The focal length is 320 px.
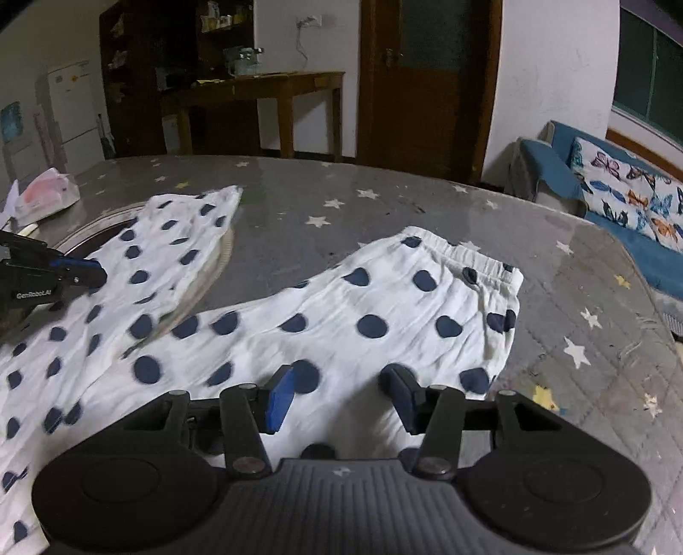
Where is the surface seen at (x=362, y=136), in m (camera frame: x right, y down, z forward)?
(0.146, -1.108, 2.012)

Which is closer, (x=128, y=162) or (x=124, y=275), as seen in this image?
(x=124, y=275)

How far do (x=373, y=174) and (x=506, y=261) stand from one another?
23.5cm

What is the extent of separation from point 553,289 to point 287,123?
1448mm

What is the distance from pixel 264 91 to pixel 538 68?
1568 mm

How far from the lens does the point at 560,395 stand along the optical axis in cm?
16.4

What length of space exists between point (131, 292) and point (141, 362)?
9.3 centimetres

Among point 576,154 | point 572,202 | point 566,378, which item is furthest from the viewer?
point 576,154

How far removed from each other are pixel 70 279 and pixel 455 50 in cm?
233.2

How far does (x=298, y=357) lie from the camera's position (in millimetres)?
181

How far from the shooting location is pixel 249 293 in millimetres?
235

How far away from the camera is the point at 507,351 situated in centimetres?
18.8

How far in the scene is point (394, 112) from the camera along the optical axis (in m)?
1.988

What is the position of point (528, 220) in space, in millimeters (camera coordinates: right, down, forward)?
(238, -96, 345)

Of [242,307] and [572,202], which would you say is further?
[572,202]

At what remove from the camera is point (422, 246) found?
0.859 feet

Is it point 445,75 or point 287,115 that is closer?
point 287,115

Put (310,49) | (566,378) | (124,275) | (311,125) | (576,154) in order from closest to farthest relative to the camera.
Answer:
(566,378), (124,275), (576,154), (310,49), (311,125)

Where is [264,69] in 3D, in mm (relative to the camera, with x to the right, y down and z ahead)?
(-575, -1682, 1863)

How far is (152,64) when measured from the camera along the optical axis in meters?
2.313

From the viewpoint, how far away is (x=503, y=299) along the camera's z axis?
0.220 meters

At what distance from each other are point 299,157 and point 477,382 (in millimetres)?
2419

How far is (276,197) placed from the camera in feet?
1.199
